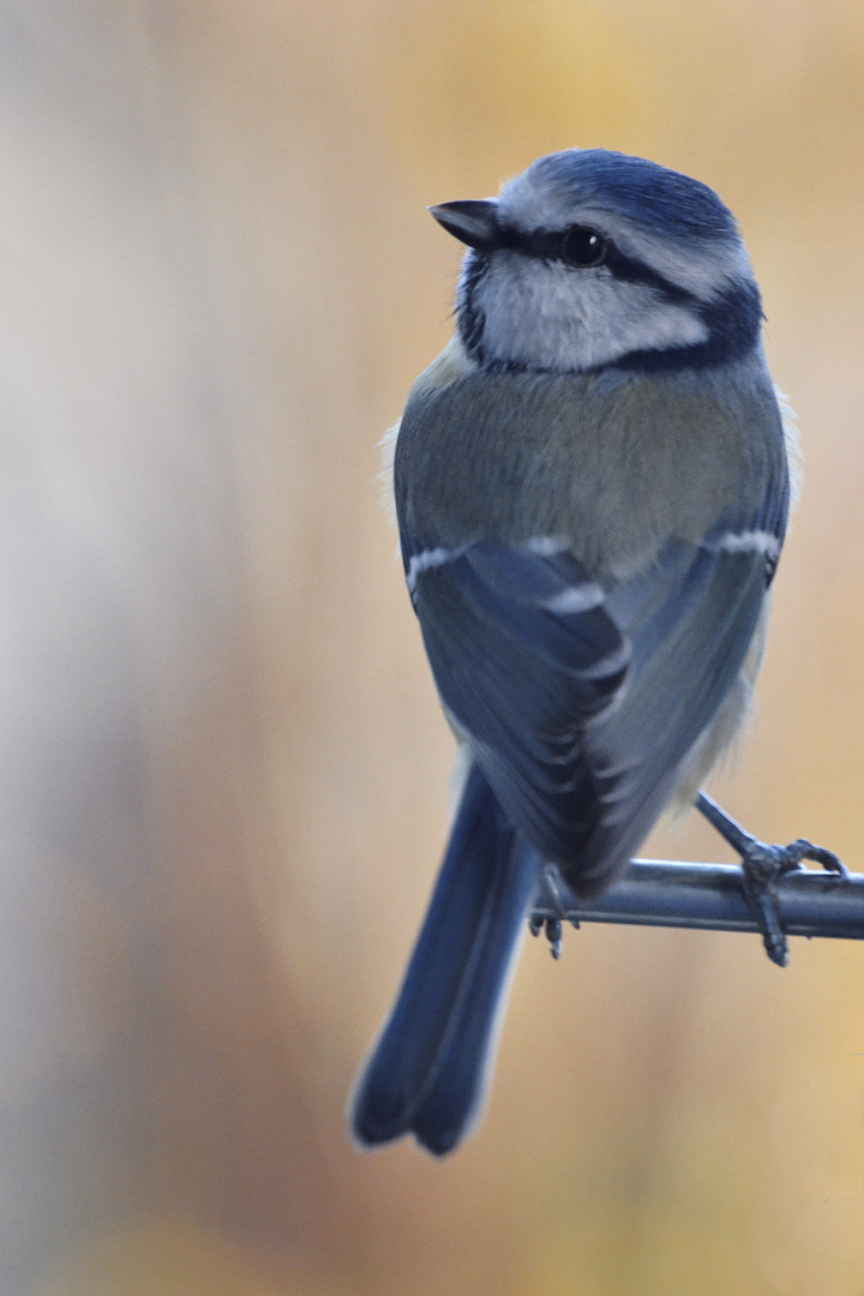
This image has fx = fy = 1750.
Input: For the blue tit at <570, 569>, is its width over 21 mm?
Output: Yes.
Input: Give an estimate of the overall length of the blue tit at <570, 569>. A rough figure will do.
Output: 110 mm.
